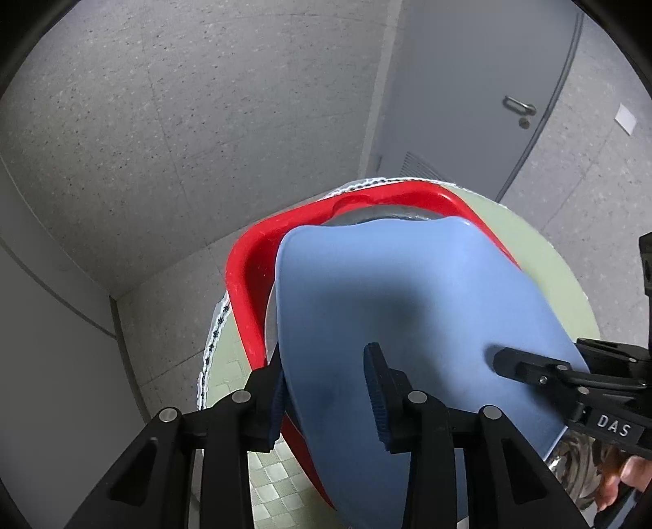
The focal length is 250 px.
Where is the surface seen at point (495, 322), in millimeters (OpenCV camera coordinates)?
(124, 30, 152)

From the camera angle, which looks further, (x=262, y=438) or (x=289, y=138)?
(x=289, y=138)

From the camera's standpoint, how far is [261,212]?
53.45 inches

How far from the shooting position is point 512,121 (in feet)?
1.977

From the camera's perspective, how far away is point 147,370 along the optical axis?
973mm

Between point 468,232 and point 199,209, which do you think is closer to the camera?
point 468,232

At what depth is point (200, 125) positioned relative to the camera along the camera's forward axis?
0.765 metres

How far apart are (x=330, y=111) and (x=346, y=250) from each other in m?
1.200

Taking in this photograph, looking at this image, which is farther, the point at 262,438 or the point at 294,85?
the point at 294,85

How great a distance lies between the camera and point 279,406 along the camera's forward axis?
7.9 cm

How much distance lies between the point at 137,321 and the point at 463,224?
150.3 cm

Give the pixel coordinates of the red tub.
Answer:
(249, 285)

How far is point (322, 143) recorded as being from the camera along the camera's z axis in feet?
3.886

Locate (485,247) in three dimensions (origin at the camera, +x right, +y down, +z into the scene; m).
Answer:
(0.119, -0.025, 0.159)

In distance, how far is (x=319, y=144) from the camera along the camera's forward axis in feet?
3.871

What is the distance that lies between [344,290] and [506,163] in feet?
3.400

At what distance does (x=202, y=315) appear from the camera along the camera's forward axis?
1154 mm

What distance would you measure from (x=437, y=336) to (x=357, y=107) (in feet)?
4.326
